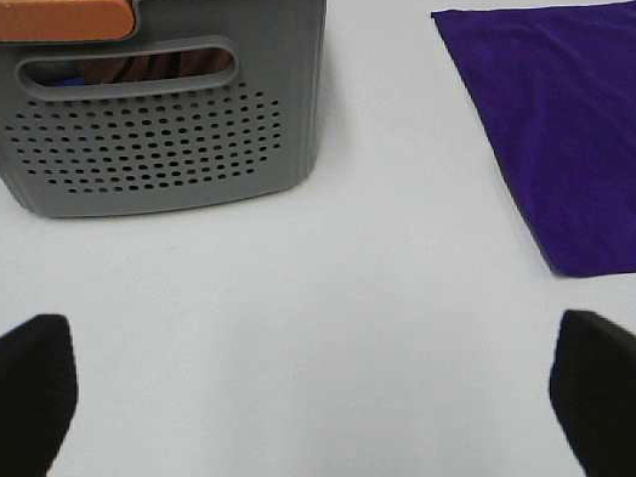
If I'm looking through this camera, how far away is the spot at pixel (385,15)?
Answer:
61.8 centimetres
Between the spot at pixel (632,174) and the spot at pixel (270,78), which is at greater depth?
Answer:
the spot at pixel (632,174)
Compute the norm of the vector from the spot at pixel (379,432) to the spot at pixel (163,416).
Answer:
12.6 centimetres
What's the as-the-crow-flies distance from the spot at pixel (137,219) to the spot at pixel (632,174)?
Answer:
39.0 centimetres
If I'm looking through this camera, how far away is the spot at pixel (449,426)?
Answer:
35.8 centimetres
whether the spot at pixel (163,416) is farther from the viewer than the spot at pixel (137,219)
Reply YES or NO.
Answer:
NO
